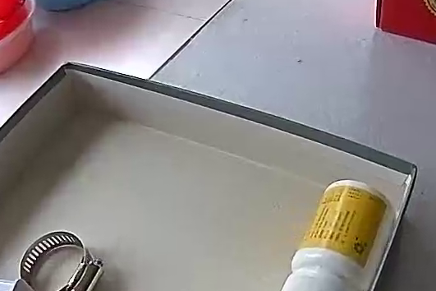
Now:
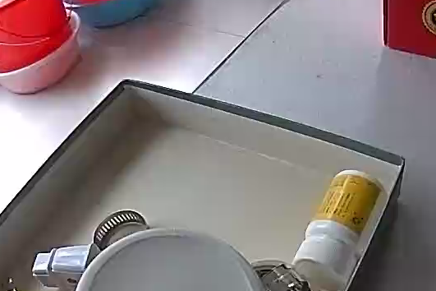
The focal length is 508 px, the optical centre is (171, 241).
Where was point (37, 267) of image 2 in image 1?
out of view
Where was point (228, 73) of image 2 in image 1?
[191, 57]
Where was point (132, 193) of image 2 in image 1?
[74, 199]
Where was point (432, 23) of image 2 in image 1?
[435, 3]
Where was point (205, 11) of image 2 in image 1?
out of view
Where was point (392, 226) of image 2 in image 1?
[399, 250]
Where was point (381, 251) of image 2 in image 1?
[388, 284]
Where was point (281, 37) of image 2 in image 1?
[254, 15]
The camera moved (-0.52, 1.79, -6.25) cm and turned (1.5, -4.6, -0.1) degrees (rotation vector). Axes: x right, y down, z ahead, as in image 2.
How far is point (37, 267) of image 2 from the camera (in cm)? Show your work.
Same point in image 1: out of view, so can't triangulate
Depth ~ 28.2 cm
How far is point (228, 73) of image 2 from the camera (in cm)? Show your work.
Same point in image 1: (191, 57)
Lens distortion: too large to triangulate
Depth ~ 38.8 cm
